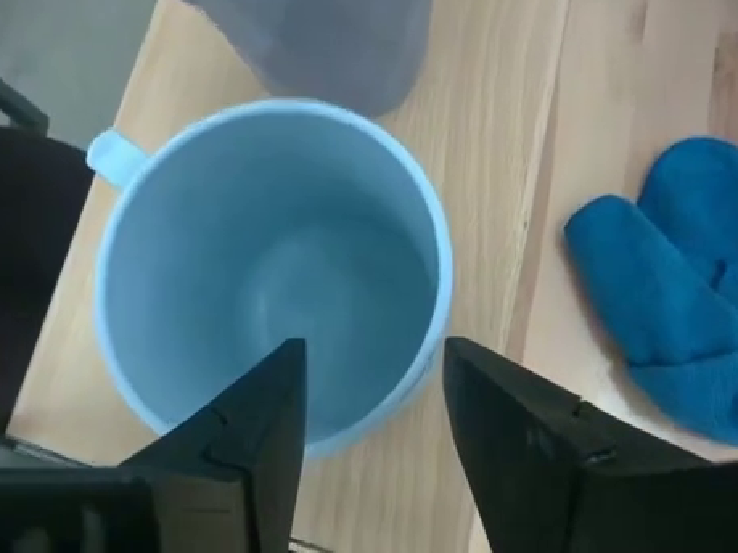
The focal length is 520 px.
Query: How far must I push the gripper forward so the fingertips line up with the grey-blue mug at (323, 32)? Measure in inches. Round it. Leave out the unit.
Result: 3
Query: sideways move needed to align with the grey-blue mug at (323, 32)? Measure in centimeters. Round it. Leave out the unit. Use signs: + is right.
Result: -1
